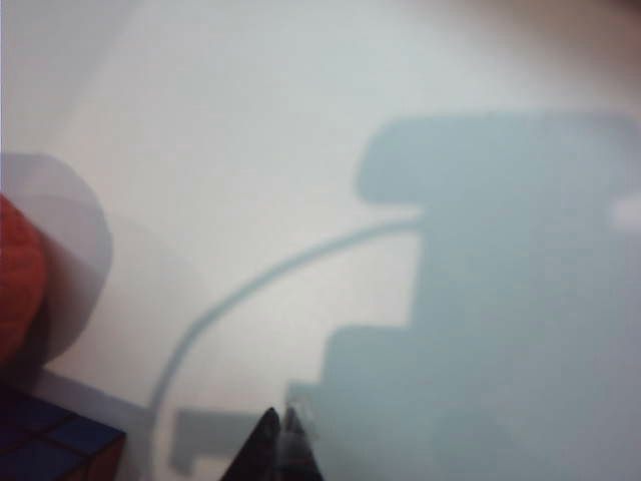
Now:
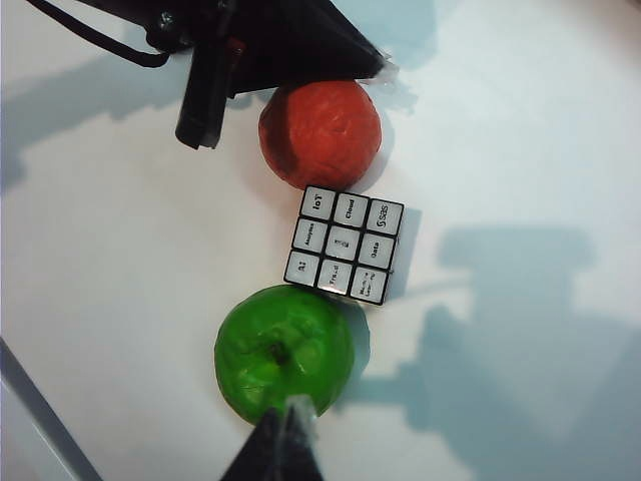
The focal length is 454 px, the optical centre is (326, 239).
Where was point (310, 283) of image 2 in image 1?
out of view
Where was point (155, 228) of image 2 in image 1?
out of view
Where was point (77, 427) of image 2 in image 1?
out of view
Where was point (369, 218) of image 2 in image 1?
out of view
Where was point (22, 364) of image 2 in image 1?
out of view
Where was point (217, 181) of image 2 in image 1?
out of view
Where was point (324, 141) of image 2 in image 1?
out of view
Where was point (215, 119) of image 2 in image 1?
moved
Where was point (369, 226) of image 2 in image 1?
out of view
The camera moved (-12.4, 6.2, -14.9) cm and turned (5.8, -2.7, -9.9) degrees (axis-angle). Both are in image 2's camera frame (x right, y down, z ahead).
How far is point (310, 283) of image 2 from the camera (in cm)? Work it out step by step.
Same point in image 1: out of view, so can't triangulate
Depth ≈ 25.0 cm
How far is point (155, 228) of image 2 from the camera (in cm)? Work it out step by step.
Same point in image 1: out of view, so can't triangulate
Depth ≈ 33.0 cm
